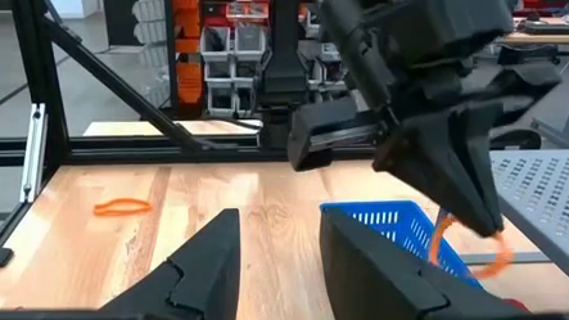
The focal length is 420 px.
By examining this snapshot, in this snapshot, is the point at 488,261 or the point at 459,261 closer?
the point at 459,261

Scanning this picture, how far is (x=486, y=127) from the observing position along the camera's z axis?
268mm

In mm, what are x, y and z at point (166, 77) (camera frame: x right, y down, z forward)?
(-782, -542, 2658)

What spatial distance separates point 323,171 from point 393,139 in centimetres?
41.7

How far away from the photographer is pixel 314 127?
0.792 feet

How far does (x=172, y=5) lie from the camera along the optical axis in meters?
2.39

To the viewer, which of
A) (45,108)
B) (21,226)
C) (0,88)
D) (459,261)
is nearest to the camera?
(459,261)

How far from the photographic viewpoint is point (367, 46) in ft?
0.91

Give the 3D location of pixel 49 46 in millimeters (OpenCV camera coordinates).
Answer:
(-342, -165, 564)

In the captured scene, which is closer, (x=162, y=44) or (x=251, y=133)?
(x=251, y=133)

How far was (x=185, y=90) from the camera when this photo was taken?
259.9cm

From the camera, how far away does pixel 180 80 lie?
8.565ft

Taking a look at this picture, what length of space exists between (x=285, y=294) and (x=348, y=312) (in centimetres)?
36.5

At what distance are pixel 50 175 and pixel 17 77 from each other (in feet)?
11.39

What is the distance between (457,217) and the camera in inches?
10.21

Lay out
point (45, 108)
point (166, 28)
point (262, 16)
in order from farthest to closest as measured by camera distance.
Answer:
point (166, 28) → point (262, 16) → point (45, 108)

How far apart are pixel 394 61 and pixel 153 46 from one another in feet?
8.42

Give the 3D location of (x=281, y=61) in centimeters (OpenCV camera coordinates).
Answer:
(-0.6, -14.8, 62.1)

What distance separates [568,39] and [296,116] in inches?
100.07

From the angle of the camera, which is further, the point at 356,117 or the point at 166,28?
the point at 166,28

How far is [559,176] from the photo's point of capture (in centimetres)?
40.0

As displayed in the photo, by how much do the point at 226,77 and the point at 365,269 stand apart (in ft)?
7.47

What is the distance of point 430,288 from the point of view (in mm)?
67
